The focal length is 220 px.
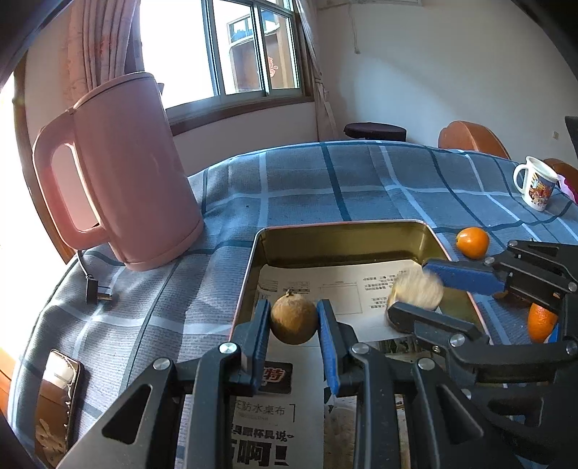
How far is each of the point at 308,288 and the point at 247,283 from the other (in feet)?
0.207

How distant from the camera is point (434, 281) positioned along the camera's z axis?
4.25 inches

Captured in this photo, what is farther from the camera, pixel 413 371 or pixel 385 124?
pixel 385 124

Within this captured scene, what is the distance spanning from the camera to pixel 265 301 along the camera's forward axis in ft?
0.370

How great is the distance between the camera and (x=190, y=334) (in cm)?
15.9

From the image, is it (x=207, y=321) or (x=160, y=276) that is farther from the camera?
(x=160, y=276)

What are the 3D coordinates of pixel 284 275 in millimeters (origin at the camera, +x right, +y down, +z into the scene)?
(-6, 24, 200)

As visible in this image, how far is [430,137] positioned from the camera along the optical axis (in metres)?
1.843

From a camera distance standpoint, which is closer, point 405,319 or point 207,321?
point 405,319

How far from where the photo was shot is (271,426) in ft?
0.325

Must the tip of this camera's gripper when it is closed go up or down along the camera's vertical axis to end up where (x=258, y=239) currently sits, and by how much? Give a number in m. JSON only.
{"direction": "up", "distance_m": 0.042}

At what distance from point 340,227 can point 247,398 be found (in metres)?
0.146

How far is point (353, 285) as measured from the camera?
7.25 inches

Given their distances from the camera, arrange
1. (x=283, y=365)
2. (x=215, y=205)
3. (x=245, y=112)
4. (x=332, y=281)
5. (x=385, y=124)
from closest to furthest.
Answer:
1. (x=283, y=365)
2. (x=332, y=281)
3. (x=215, y=205)
4. (x=245, y=112)
5. (x=385, y=124)

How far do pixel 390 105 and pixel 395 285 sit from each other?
2561 millimetres

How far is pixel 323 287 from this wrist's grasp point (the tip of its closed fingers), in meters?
0.062

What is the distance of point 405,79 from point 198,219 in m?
2.537

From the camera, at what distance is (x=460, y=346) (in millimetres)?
65

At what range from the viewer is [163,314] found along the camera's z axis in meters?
0.169

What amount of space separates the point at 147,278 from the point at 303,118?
2152 mm

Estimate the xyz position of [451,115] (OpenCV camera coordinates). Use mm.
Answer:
(1687, -1399, 1549)

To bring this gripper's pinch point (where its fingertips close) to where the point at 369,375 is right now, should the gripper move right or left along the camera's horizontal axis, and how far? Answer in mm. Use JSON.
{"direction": "right", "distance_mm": 27}

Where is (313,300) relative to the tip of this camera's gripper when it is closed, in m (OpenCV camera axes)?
(0.019, 0.007, 0.046)

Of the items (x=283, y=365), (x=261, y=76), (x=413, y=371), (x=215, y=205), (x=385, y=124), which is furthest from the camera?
(x=385, y=124)

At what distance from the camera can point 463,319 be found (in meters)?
0.109

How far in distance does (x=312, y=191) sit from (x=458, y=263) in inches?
9.17

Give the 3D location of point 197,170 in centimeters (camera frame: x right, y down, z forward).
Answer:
(-50.3, -42.3, 107.2)
